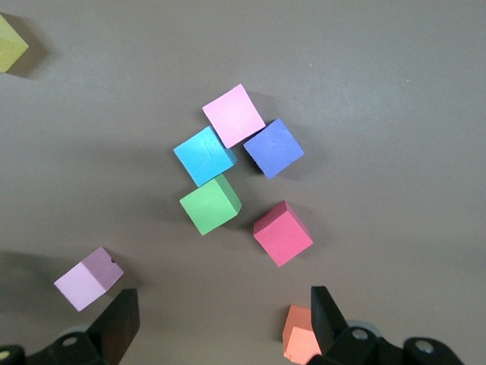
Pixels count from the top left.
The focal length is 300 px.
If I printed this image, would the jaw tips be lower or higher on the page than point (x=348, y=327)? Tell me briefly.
The jaw tips are higher in the image.

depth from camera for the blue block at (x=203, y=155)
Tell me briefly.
The camera is 0.40 m from the blue block at (x=203, y=155).

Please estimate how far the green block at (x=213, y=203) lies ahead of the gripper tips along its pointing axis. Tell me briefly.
0.24 m along the approach axis.

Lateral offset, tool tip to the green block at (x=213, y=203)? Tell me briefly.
Should be 0.03 m to the left.

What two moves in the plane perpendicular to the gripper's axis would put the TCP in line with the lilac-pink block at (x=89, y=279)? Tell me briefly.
Shift 0.22 m to the left and 0.12 m down.

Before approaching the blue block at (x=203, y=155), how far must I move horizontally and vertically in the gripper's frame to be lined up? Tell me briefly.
It's 0.04 m to the left and 0.07 m up.

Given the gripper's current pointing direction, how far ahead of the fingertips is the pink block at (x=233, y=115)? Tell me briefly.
That'd be 0.23 m.

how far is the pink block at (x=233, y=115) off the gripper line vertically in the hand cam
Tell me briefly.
Offset is 0.12 m up.

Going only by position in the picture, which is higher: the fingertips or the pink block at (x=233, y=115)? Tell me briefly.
In the picture, the pink block at (x=233, y=115) appears higher than the fingertips.

